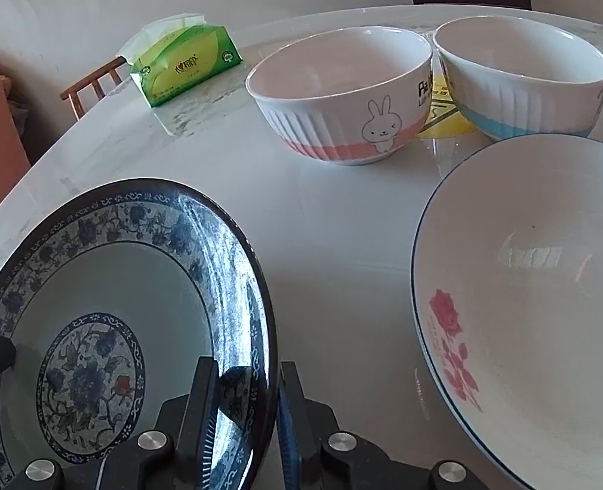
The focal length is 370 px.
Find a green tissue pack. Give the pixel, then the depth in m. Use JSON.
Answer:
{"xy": [185, 62], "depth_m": 0.405}

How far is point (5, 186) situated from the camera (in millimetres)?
1609

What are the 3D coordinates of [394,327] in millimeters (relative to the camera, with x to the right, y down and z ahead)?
(40, 34, 150)

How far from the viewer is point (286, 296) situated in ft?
0.575

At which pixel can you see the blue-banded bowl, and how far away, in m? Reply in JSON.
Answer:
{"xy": [523, 77], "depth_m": 0.140}

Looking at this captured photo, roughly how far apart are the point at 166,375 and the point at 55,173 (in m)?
0.433

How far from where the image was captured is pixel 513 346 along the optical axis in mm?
127

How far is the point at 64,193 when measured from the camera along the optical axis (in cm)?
35.8

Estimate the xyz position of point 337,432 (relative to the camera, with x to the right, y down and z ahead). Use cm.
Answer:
(1.0, 4.4, 8.0)

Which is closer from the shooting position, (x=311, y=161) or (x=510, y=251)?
(x=510, y=251)

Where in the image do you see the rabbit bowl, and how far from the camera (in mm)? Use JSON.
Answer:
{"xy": [340, 95], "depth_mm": 165}

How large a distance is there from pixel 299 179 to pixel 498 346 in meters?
0.155

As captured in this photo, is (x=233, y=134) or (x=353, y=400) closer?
(x=353, y=400)

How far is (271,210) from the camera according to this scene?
0.726ft

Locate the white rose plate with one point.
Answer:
(568,324)

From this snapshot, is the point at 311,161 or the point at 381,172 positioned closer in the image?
the point at 381,172

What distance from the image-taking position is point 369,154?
0.650ft

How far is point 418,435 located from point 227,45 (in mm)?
459

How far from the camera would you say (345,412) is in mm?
130

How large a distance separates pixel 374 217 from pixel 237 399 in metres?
0.122

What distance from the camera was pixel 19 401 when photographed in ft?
0.468
